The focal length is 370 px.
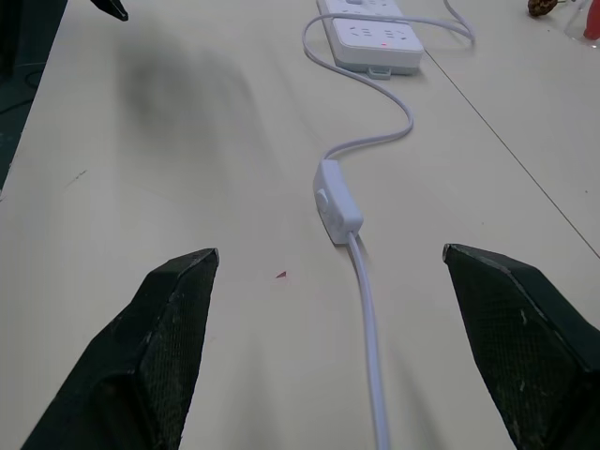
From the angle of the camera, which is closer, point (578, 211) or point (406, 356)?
point (406, 356)

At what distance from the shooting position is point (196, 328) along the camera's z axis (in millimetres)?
84

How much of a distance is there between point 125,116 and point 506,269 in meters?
0.29

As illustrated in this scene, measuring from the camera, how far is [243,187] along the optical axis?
0.25m

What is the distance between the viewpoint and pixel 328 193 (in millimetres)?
232

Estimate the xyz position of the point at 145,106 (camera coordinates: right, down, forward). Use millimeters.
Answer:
(-119, -94, 293)

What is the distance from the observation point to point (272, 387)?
0.572 feet

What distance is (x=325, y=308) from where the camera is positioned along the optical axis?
8.09 inches

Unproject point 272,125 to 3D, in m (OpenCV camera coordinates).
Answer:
(-0.019, -0.081, 0.301)

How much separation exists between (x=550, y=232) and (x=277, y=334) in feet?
0.73

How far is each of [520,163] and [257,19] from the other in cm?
31.4

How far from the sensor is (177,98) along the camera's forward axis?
1.002 ft

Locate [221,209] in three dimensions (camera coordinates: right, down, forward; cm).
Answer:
(-4.7, -1.0, 23.8)

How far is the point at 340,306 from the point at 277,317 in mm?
37

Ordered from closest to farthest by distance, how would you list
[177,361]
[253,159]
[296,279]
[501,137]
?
[177,361] < [296,279] < [253,159] < [501,137]

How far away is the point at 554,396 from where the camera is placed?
6.1 centimetres

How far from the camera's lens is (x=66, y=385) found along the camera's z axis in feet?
0.19

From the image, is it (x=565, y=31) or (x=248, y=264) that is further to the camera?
(x=565, y=31)

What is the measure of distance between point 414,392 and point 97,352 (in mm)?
165

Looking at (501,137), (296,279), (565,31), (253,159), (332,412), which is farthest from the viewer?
(565,31)

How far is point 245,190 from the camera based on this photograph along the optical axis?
0.825ft

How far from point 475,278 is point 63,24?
1.425 feet

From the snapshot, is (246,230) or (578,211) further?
(578,211)
